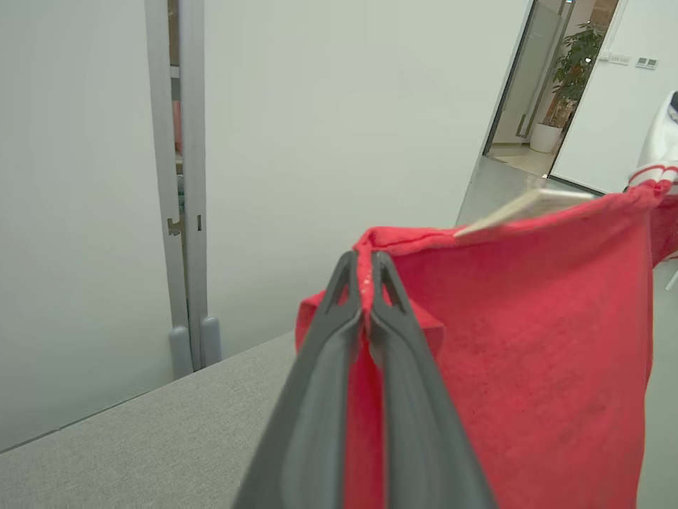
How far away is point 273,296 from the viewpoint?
92.2cm

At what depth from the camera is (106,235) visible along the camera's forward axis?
1.945 feet

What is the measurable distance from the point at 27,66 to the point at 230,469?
1.862 feet

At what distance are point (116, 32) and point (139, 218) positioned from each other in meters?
0.29

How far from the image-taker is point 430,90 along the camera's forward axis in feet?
3.06

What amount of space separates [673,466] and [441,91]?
1290mm

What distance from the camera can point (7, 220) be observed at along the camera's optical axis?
1.633 feet

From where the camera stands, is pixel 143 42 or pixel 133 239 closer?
pixel 143 42

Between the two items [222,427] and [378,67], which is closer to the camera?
[222,427]

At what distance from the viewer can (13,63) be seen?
422 mm

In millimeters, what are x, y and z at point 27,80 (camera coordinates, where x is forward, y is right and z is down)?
(439, -409, -228)

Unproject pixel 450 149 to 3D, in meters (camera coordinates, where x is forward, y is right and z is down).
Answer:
(1.132, 0.378, -0.355)

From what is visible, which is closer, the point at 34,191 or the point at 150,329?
the point at 34,191

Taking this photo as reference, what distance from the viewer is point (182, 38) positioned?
20.69 inches

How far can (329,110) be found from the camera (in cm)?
76.1

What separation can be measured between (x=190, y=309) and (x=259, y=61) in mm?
535

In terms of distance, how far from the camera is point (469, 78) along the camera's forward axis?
1.02 m
